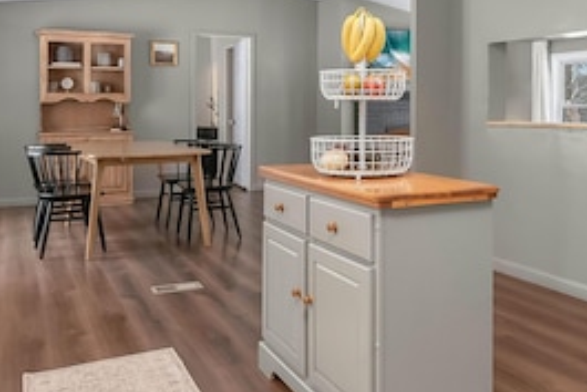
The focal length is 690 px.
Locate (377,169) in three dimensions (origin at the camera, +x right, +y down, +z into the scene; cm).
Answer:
(27, -9, 218)

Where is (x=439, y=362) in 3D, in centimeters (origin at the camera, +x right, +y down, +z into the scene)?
(42, 47, 198)

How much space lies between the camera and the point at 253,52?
8.55 metres

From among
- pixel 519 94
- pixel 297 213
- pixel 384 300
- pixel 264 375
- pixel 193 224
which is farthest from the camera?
pixel 193 224

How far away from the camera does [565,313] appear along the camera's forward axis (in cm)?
338

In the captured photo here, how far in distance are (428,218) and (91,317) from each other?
2.26 meters

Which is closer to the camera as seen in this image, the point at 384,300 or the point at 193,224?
the point at 384,300

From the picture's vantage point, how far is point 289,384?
8.43ft

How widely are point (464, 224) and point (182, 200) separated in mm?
4144

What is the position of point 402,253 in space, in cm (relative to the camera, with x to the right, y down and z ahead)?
(30, 15, 189)

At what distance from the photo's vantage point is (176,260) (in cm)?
490

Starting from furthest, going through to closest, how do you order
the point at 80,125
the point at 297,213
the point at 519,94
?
1. the point at 80,125
2. the point at 519,94
3. the point at 297,213

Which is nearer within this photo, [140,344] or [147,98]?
[140,344]

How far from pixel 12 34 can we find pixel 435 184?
22.3 ft

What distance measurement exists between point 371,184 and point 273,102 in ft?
22.1

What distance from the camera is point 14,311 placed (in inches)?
151

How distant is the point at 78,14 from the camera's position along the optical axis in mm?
7906

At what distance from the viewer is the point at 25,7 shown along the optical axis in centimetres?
772

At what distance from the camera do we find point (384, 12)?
9285 mm

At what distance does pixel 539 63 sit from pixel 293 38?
4.57 m

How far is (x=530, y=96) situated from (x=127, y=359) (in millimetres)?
2918

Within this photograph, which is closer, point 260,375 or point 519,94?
point 260,375

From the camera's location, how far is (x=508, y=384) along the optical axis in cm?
255
